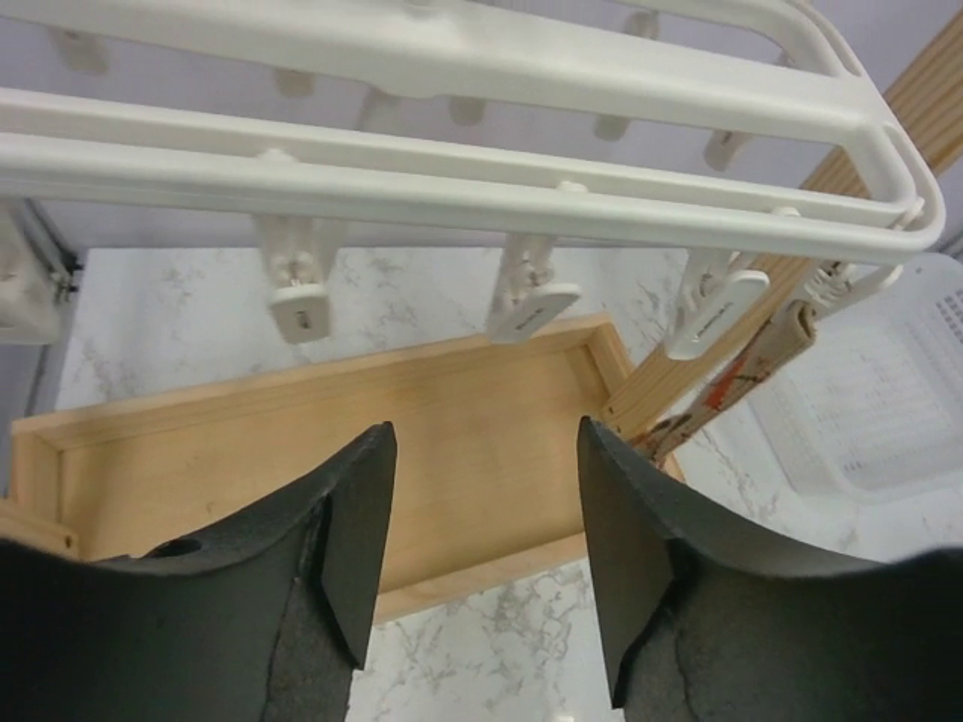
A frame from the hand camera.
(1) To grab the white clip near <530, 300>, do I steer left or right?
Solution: right
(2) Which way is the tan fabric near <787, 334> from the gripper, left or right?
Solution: right
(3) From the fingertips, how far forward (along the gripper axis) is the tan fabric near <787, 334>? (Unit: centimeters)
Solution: 8.1
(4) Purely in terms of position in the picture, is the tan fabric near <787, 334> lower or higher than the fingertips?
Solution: higher
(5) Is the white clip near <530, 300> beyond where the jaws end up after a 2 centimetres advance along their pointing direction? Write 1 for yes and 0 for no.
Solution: 1
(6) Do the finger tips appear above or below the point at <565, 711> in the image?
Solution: above
